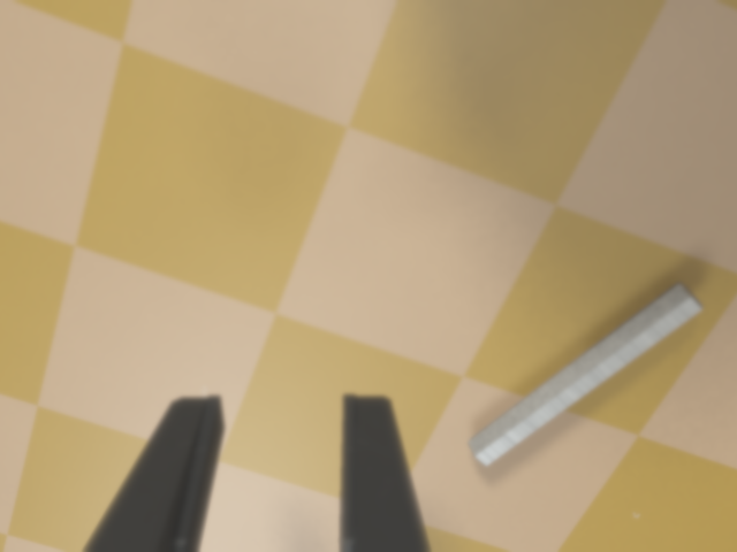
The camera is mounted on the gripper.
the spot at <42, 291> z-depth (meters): 0.111
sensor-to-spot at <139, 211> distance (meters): 0.106
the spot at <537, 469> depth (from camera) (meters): 0.126
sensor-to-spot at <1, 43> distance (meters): 0.095
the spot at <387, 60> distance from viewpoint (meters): 0.096
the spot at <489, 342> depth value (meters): 0.115
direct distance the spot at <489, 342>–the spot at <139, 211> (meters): 0.054
